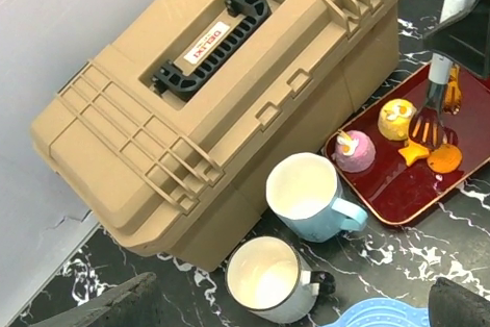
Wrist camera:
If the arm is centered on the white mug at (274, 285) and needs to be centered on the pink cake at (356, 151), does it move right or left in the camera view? right
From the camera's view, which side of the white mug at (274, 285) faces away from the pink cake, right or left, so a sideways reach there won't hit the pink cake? left
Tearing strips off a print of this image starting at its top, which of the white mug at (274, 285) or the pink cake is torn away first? the pink cake
